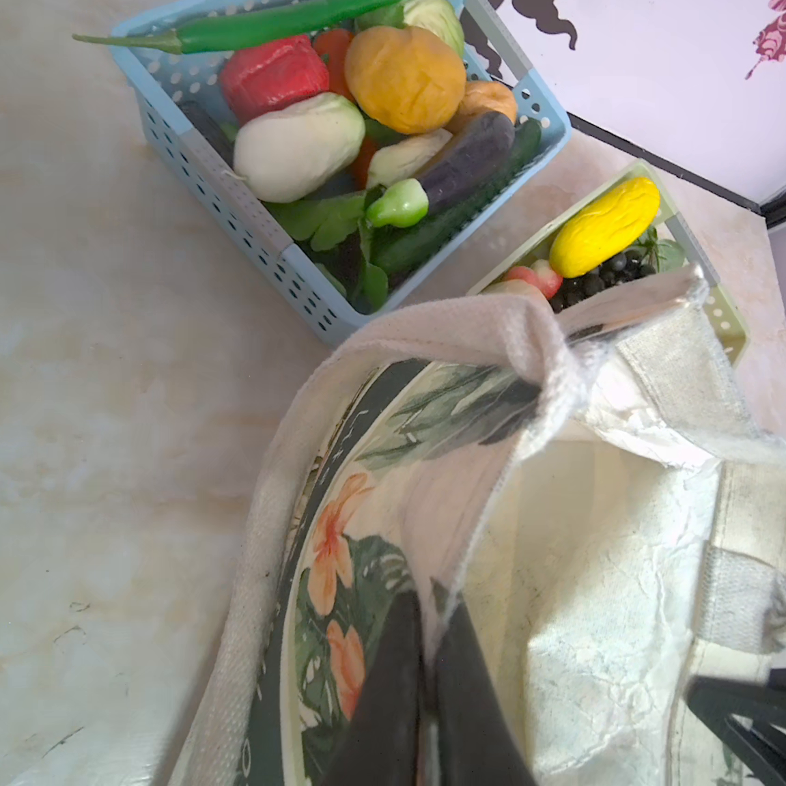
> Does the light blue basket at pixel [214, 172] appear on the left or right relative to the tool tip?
Left!
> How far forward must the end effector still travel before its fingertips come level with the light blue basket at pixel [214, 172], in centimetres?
Approx. 20.9 centimetres.
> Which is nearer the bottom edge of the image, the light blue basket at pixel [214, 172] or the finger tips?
The finger tips.
